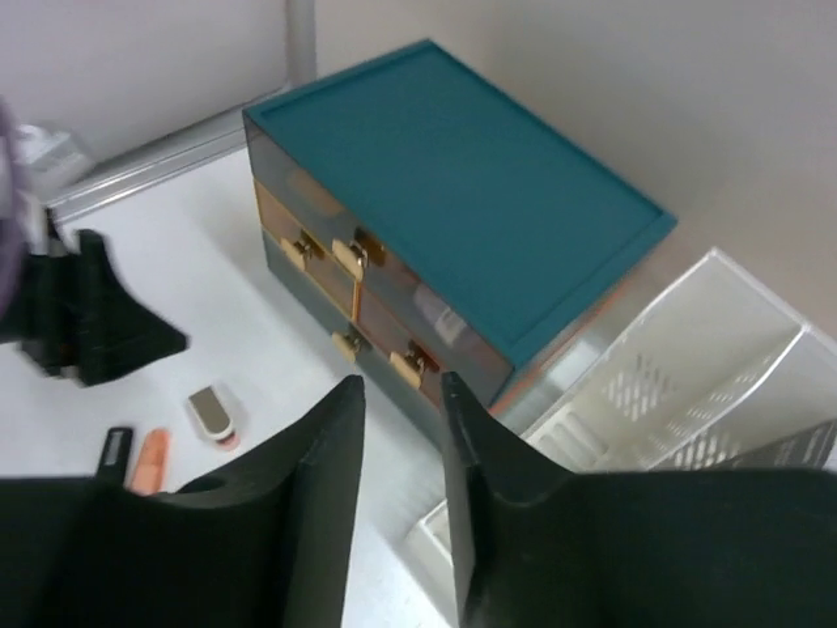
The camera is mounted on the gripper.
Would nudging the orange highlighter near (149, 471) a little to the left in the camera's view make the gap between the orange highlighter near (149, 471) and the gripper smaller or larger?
larger

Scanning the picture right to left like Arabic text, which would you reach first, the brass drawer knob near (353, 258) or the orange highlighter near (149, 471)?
the brass drawer knob

